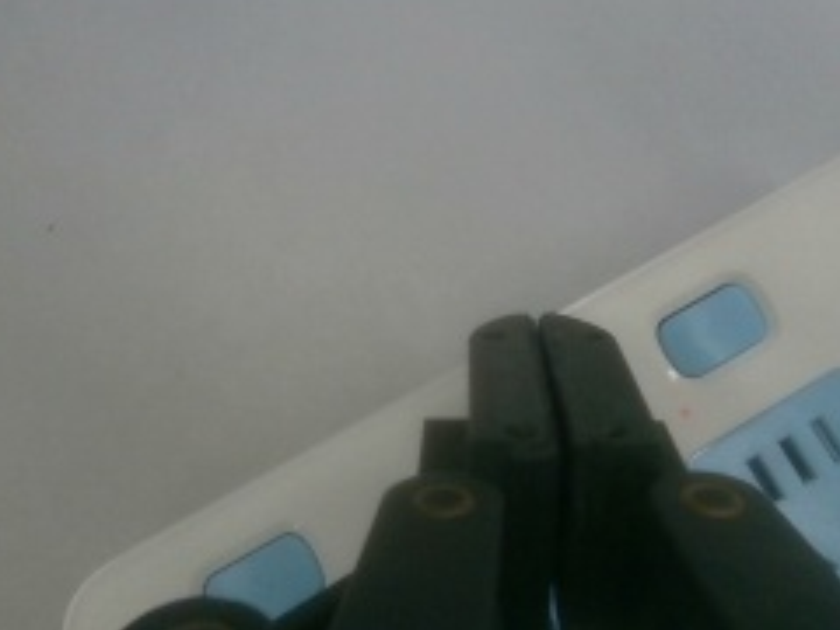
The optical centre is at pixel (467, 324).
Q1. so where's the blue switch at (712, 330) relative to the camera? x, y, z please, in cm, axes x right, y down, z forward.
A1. [4.1, 0.1, 12.8]

